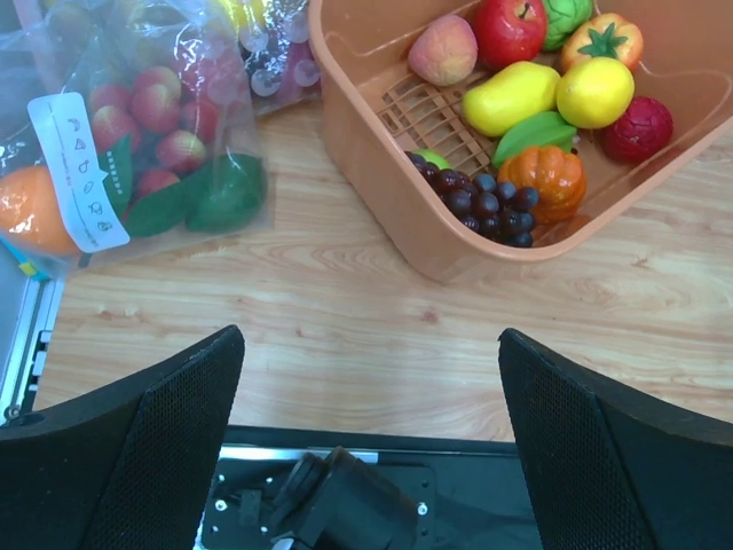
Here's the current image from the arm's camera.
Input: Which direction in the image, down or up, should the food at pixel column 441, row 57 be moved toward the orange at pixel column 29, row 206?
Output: Down.
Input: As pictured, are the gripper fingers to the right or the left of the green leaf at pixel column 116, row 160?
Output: Right.
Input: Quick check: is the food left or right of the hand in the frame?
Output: Right.
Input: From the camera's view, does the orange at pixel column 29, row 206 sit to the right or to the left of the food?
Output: Left.
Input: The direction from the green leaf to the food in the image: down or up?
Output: Up.
